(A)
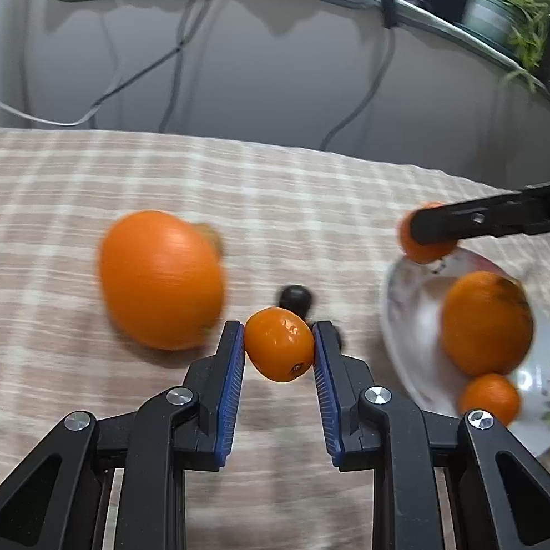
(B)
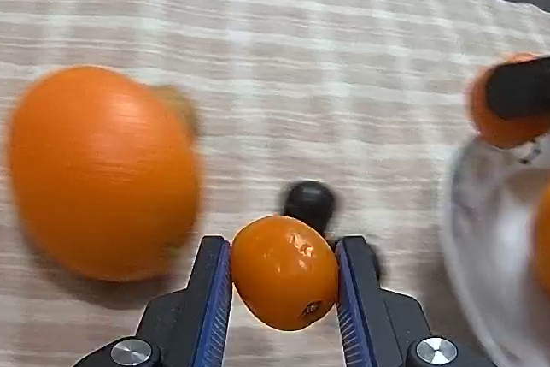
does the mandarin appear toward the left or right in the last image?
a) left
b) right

b

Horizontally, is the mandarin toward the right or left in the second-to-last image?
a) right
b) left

a

